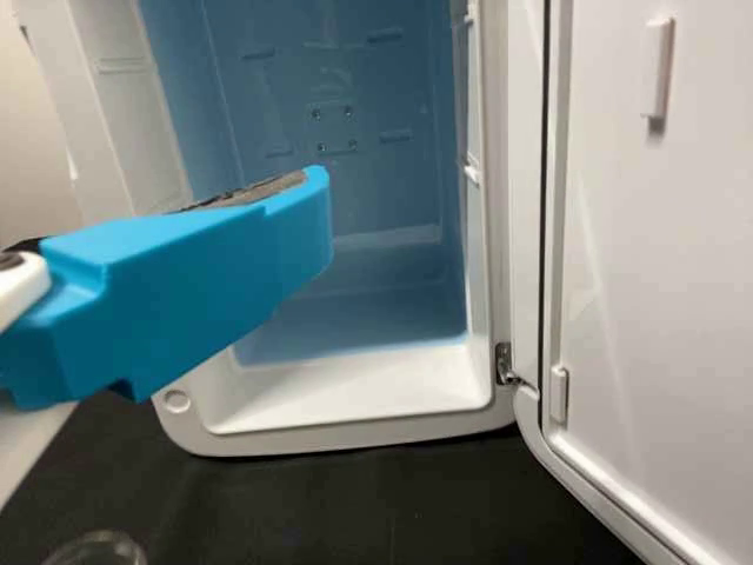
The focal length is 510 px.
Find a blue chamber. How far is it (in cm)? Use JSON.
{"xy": [278, 85], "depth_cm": 45.4}
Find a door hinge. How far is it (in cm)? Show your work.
Position in the image: (502, 350)
Edge pixels: (506, 341), (509, 385)
Apparent span = √((509 - 506)² + (385 - 341)²) = 44 px
Physical span ≈ 2.9 cm
Depth = focal length × physical span / apparent span = 510 × 2.9 / 44 = 33.6 cm
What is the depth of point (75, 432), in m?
0.45
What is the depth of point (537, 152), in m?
0.27
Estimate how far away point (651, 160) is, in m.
0.22
